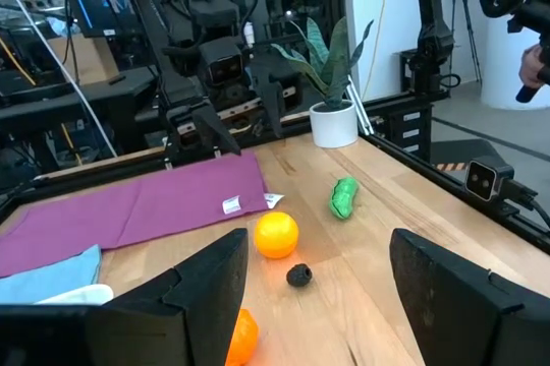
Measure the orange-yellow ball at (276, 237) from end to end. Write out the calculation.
Physical span ≈ 5.4 cm
Opposite edges: (276, 211), (276, 258)
Span in pixels = 258 − 211 = 47 px
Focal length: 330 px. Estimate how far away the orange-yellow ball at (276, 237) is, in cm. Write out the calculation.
Depth = focal length × physical span / span in pixels = 330 × 5.4 / 47 = 37.9 cm
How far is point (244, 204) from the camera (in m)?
0.51
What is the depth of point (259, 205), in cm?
50.4
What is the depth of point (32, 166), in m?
3.03
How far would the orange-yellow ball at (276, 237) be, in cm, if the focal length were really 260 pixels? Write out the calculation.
Depth = focal length × physical span / span in pixels = 260 × 5.4 / 47 = 29.9 cm
